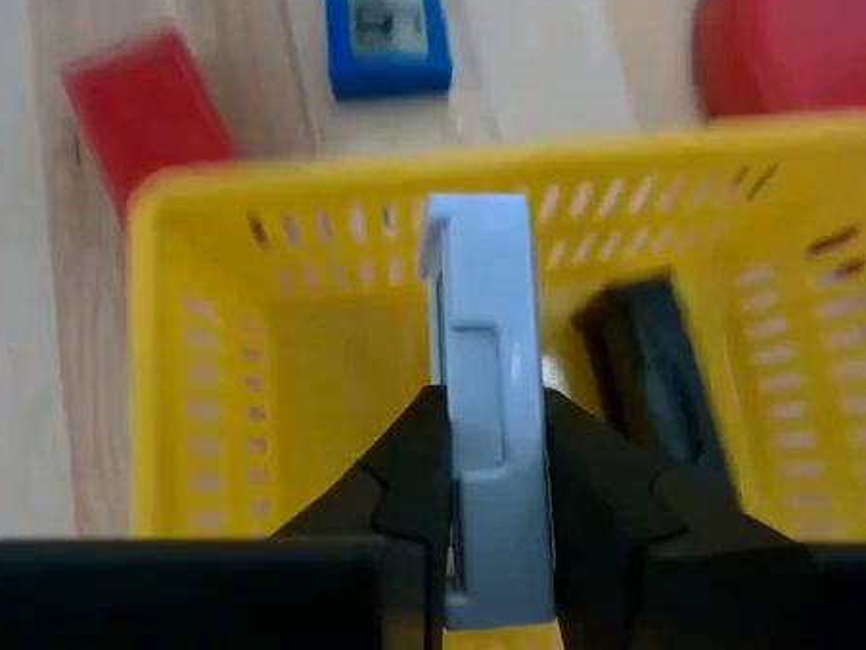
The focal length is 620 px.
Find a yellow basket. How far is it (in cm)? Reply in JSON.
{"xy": [204, 344], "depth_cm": 12.9}
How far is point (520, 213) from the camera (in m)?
0.09
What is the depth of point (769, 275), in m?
0.15
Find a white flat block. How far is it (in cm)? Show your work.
Pixel: (479, 325)
Endpoints: (447, 413), (542, 406)
Apparent size = √((542 − 447)² + (413 − 406)²) = 95 px
Actual size ≈ 1.4 cm
Distance from the camera = focal length × actual size ÷ apparent size = 620 × 1.4 ÷ 95 = 9.1 cm
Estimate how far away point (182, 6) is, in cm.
19.2
